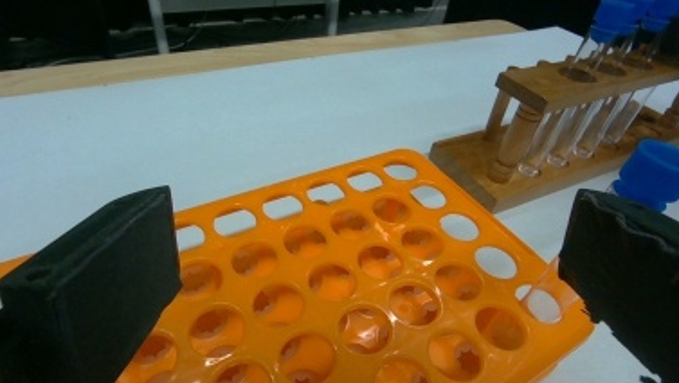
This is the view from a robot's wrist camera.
Estimate how far from the lens the orange tube rack at column 346, row 277 is. (Unit: mm) Just the number. Answer: 157
Any idea how far point column 328, row 17 is from the orange tube rack at column 346, row 277? (Unit: mm) Just the number. Answer: 1830
Depth estimate for point column 157, row 238, please. (Unit: mm) Just the number. Answer: 75
Of point column 159, row 362 and point column 240, row 106, which has the smaller depth? Answer: point column 159, row 362
